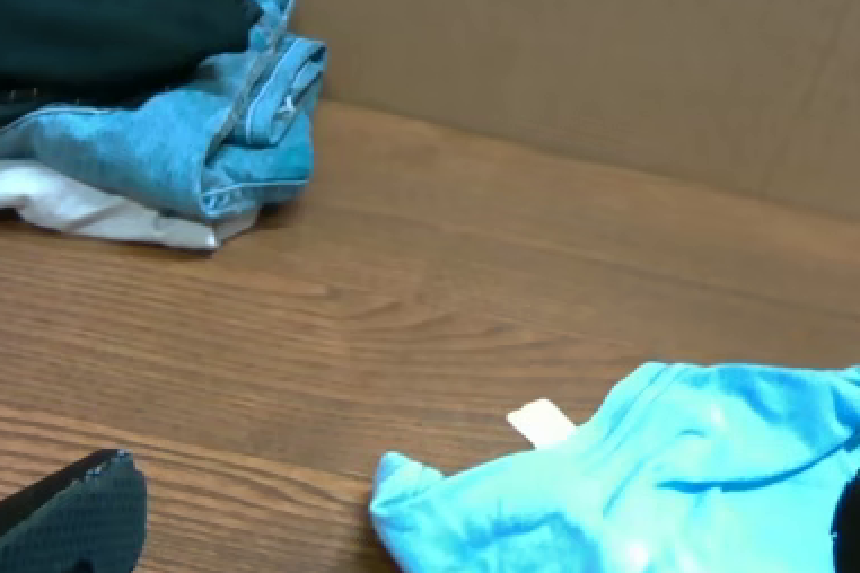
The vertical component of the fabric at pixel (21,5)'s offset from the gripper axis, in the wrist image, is 18 mm up.
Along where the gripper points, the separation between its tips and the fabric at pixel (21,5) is 287 mm.
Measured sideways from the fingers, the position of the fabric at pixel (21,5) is 226 mm to the left.
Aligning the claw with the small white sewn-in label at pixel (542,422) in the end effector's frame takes 22 mm to the right and 158 mm down.
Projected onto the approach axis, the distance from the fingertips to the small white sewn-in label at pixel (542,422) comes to 198 mm.
